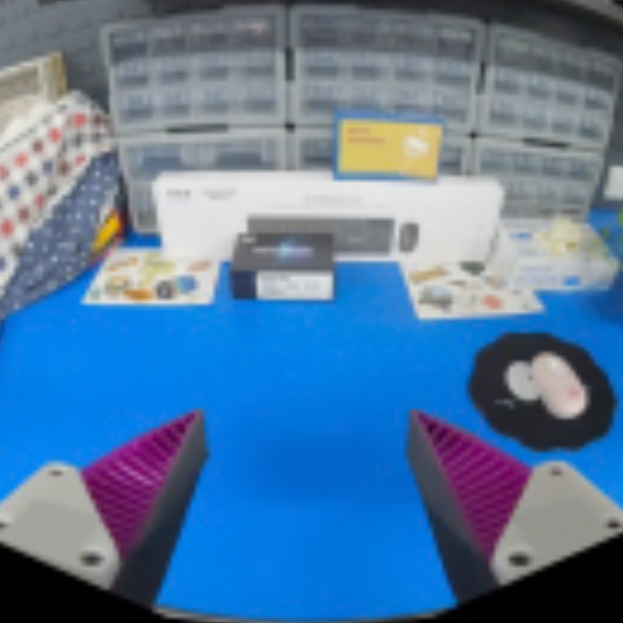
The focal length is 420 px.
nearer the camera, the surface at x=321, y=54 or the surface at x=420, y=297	the surface at x=321, y=54
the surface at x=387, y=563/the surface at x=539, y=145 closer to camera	the surface at x=387, y=563
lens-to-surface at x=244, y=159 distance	0.611 meters
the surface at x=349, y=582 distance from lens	0.303 meters
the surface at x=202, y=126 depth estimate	0.579 meters
